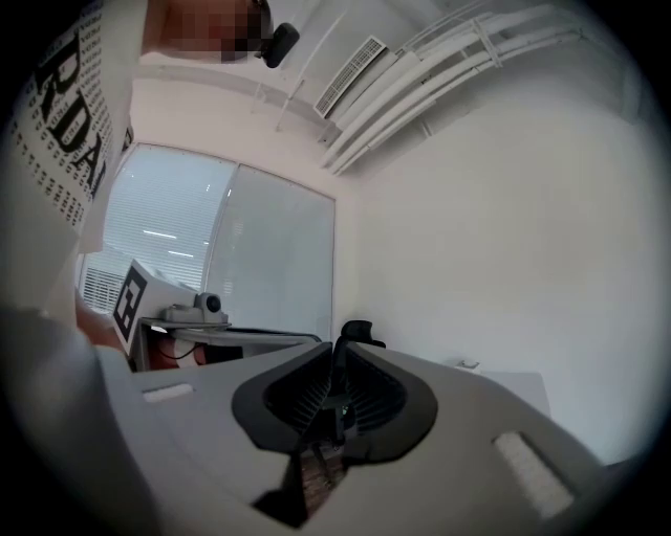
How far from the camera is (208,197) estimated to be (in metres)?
1.060

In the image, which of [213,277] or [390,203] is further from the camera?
[390,203]

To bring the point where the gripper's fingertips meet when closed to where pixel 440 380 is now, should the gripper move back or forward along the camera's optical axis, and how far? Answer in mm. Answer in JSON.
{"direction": "back", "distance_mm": 47}

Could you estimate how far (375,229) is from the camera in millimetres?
1649

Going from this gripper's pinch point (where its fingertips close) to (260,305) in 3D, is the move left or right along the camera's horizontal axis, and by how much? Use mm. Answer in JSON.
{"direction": "left", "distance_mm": 614}

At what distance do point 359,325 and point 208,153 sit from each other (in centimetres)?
215.6

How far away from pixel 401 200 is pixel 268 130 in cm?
171.0

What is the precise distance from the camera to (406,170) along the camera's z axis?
136.1 cm

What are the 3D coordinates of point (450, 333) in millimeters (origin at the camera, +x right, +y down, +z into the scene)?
(779, 469, 902)

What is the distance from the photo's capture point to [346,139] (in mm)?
1386

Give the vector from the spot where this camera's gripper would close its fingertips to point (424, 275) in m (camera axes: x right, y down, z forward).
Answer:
(0.688, 0.029, 1.038)

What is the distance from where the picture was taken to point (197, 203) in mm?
1006

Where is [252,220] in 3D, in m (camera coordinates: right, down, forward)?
(-0.736, -0.392, 1.252)

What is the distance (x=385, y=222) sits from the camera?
5.084ft

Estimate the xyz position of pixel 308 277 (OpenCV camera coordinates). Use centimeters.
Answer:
(-26.5, 11.9, 147.1)

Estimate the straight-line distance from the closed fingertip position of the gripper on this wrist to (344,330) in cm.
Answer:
142.6

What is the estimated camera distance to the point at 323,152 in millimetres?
1822

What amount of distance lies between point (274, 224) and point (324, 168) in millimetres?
1031

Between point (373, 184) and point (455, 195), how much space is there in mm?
1000

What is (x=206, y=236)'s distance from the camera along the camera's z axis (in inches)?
40.56

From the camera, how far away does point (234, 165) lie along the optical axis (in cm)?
120.3

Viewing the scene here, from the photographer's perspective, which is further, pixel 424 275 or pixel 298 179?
pixel 298 179

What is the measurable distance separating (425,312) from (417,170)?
1.262 meters

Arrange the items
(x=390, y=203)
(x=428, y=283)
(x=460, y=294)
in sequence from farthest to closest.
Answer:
(x=390, y=203) > (x=428, y=283) > (x=460, y=294)

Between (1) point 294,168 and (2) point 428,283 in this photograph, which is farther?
(1) point 294,168

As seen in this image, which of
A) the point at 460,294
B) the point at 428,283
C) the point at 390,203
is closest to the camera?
the point at 460,294

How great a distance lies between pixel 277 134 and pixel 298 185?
76.5 centimetres
